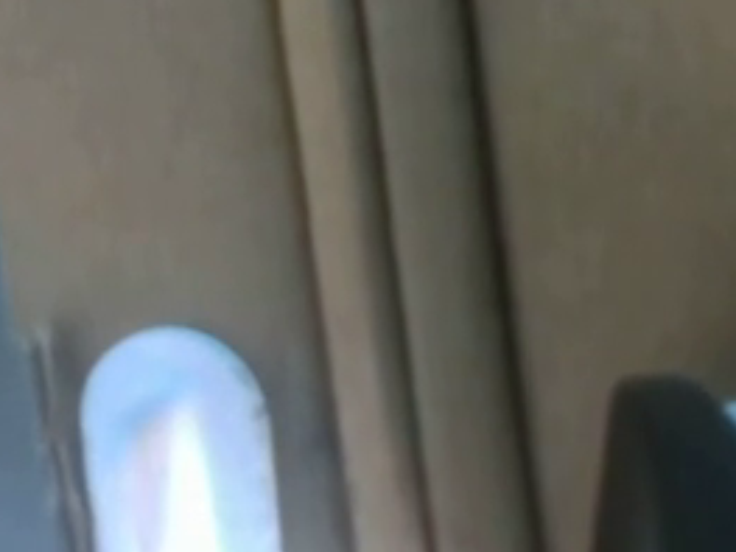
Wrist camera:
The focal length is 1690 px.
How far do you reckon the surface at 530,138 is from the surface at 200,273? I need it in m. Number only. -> 0.028
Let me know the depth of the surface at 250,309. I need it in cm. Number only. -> 12.8
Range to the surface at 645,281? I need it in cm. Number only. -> 11.8
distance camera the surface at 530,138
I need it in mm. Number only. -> 119
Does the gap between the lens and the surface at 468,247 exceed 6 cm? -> Yes
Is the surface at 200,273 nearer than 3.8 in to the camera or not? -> No
